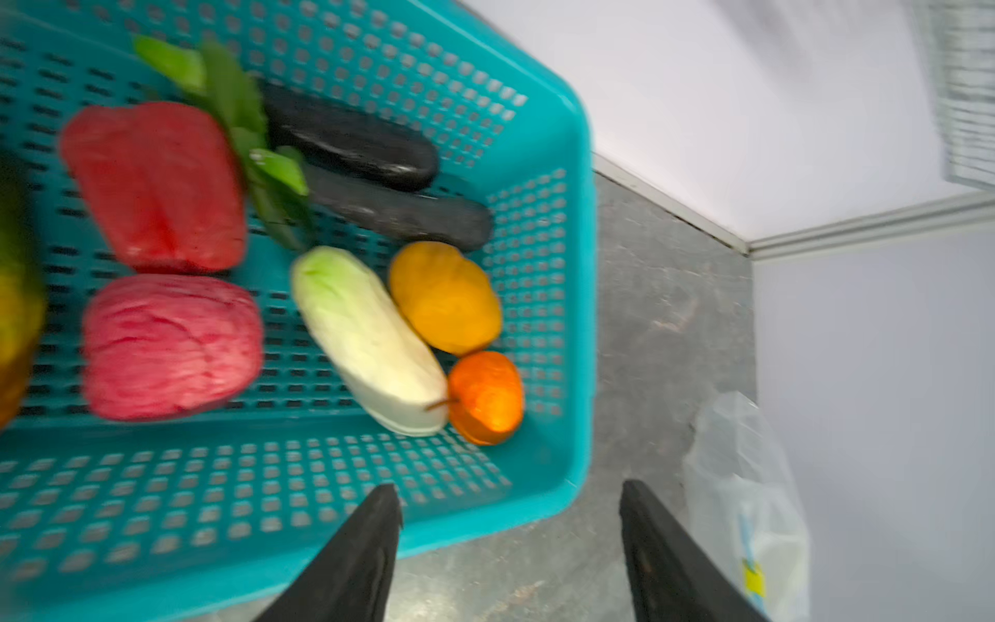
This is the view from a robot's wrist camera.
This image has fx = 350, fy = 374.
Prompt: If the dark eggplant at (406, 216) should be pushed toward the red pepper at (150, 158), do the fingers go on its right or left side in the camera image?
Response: right

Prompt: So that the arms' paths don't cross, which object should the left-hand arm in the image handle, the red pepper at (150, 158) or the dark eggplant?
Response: the red pepper

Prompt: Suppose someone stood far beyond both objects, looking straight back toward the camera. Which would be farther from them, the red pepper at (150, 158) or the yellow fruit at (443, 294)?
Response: the red pepper

